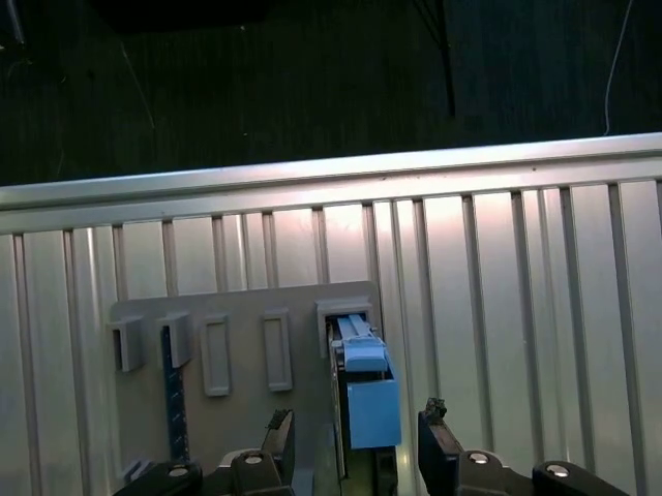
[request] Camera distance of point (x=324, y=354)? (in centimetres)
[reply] ~28.5 cm
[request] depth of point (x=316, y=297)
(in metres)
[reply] ~0.314 m
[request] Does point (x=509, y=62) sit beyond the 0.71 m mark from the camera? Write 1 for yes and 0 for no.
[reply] 1
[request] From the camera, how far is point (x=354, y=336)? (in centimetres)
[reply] ~20.5 cm
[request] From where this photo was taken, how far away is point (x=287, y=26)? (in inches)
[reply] ~44.6 in
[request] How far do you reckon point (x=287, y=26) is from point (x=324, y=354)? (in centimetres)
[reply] ~110.8 cm
